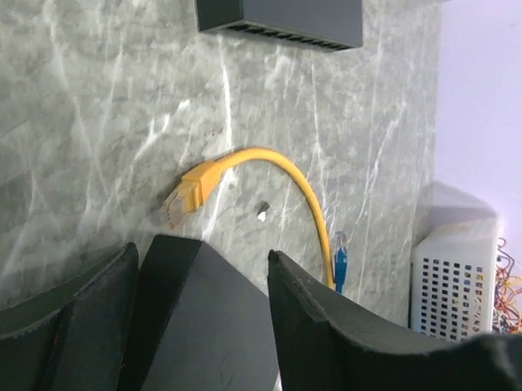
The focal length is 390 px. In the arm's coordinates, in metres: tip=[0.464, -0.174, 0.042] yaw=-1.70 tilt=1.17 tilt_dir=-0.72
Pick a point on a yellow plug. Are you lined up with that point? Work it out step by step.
Yellow plug: at (194, 188)
Spot straight below the gripper: (201, 256)
Offset right in the picture ~ 0.008 m
Offset up in the picture ~ 0.026 m
Picture right, in the arm's axes = (cos(yaw), sin(yaw)) = (cos(-1.70), sin(-1.70)) = (-0.129, -0.992)
Picture up, in the arm's axes = (-sin(yaw), cos(yaw)) = (0.992, -0.129)
Move = offset right * picture right + offset up * picture up = 0.008 * (-0.129, -0.992) + 0.026 * (0.992, -0.129) = (0.025, -0.011) m
New position = tip + move = (0.464, -0.174) + (0.025, -0.011) = (0.489, -0.185) m
Length of the move = sqrt(0.025**2 + (-0.011)**2) = 0.027 m
Lined up (within 0.02 m)? 0.027 >= 0.02, so no
